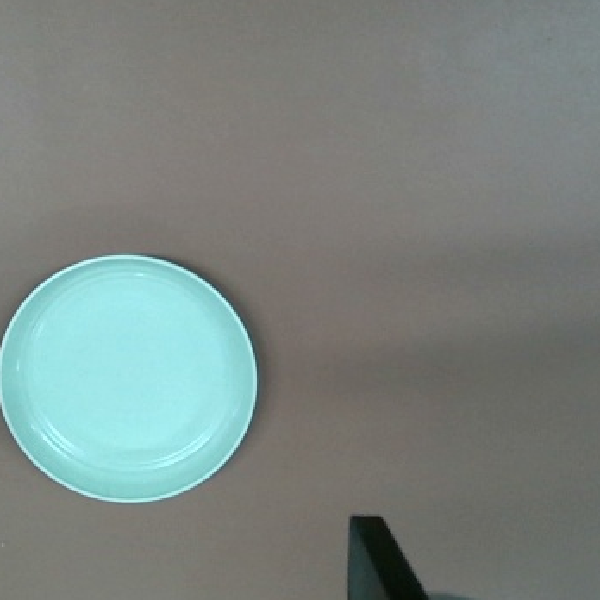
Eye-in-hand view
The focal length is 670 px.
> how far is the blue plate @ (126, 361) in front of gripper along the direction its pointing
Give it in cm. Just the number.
36.2
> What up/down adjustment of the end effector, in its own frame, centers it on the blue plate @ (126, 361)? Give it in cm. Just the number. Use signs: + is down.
4.1
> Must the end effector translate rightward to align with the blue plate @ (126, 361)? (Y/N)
N
